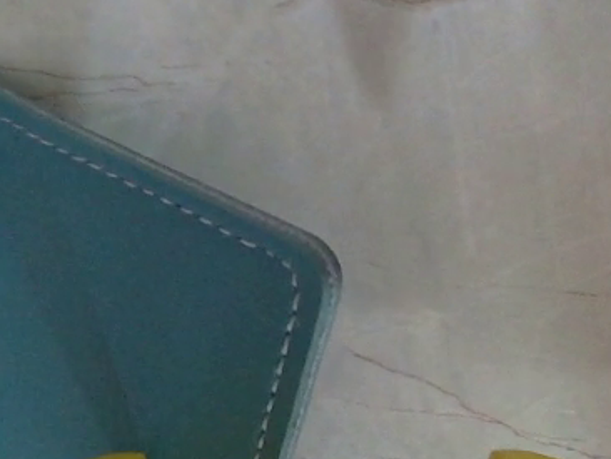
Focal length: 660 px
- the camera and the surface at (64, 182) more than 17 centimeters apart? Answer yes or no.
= no
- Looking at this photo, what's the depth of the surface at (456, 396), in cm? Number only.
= 11.3
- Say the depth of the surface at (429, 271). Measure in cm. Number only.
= 10.5
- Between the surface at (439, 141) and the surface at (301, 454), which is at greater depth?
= surface at (301, 454)
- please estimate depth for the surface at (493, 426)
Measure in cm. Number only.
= 11.5
